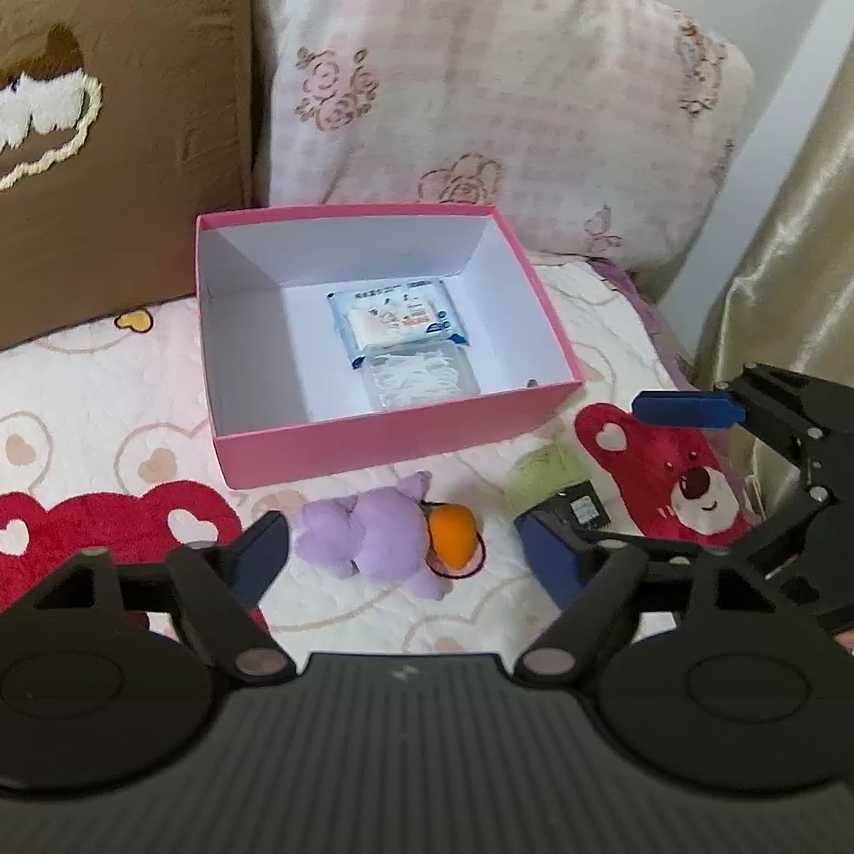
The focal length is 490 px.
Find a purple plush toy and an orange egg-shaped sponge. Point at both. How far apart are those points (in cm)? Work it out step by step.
Purple plush toy: at (376, 532), depth: about 35.2 cm
Orange egg-shaped sponge: at (453, 526), depth: about 37.2 cm
Gap in the image plane: about 5.9 cm
Depth gap = 37.2 - 35.2 = 2.0 cm
Total distance = sqrt(gap in the image plane^2 + depth gap^2) = sqrt(5.9^2 + 2.0^2) = 6.2 cm
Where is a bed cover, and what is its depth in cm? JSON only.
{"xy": [92, 410], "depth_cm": 36.6}
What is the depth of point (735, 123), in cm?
45.8
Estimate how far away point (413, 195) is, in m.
0.45
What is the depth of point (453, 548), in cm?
37.0
